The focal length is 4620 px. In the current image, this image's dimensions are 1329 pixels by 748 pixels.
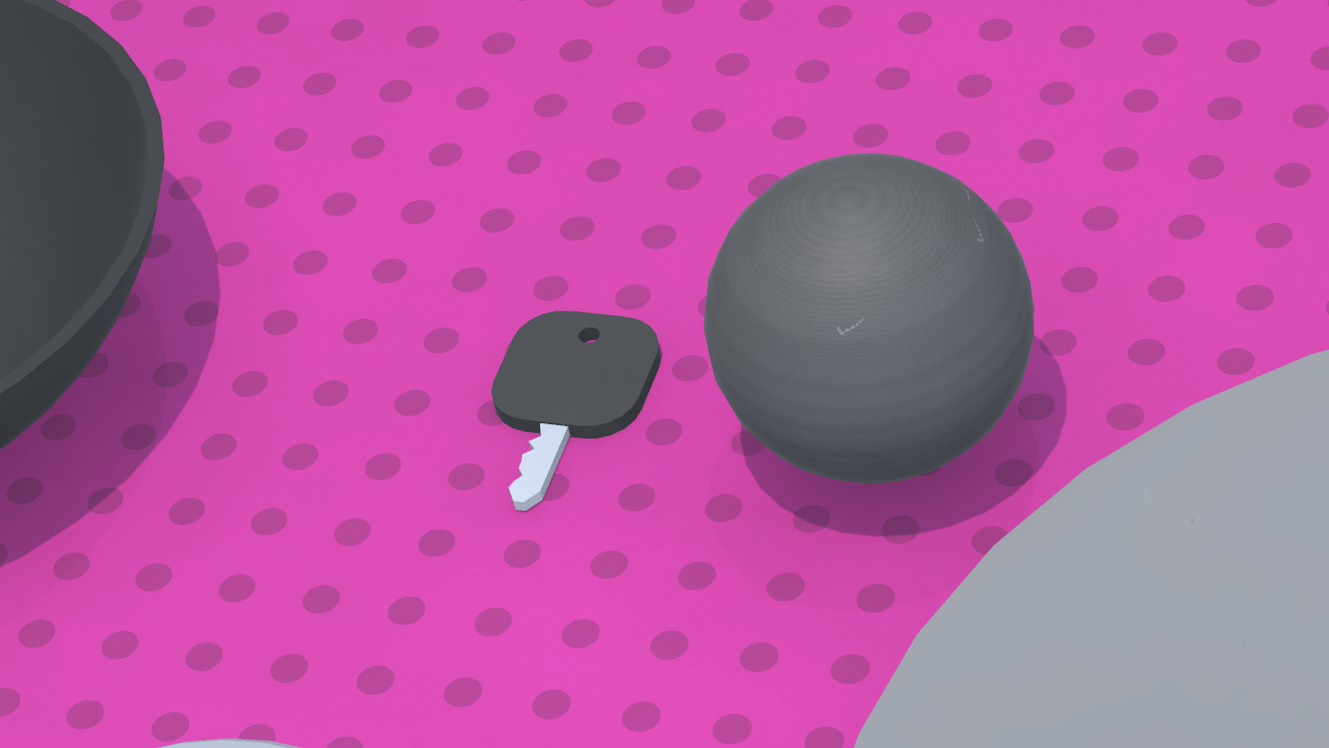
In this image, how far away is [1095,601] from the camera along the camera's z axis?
0.757 meters

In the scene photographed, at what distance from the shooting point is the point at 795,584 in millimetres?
793

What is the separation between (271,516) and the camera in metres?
0.824

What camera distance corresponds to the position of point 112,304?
32.06 inches

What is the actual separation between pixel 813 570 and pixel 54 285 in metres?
0.165

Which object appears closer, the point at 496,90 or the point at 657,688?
the point at 657,688

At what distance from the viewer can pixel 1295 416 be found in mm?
775

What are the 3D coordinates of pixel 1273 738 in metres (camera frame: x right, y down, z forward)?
(0.098, 0.059, 0.747)

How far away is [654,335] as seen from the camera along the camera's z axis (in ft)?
2.745

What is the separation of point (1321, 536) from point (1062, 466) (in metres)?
0.055

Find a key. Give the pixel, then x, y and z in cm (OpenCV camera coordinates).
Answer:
(571,386), at (-1.7, 0.2, 83.1)

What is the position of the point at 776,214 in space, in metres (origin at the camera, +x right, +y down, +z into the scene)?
(0.019, -0.027, 0.780)

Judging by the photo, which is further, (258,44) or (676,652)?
(258,44)

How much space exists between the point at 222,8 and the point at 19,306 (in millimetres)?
91

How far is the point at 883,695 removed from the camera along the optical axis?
0.743 meters

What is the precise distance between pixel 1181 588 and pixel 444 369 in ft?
0.508

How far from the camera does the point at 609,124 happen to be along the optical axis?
0.884 meters

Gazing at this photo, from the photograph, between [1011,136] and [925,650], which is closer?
[925,650]
